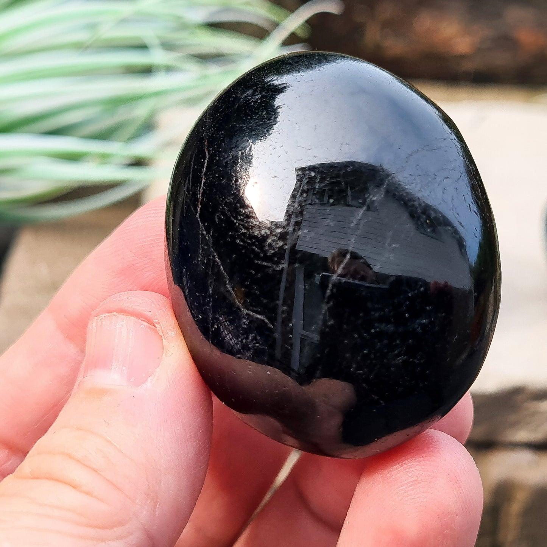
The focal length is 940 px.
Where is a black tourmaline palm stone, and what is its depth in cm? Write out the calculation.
Position in the image: (331, 255)
Opposite edges: (292, 55), (372, 452)
Apparent size = √((372 - 292)² + (452 - 55)²) = 405 px
Actual size ≈ 6.1 cm
Distance from the camera = focal length × actual size / apparent size = 940 × 6.1 / 405 = 14.2 cm
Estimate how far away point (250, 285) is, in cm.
14.1
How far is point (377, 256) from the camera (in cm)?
13.7
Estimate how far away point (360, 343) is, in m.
0.139
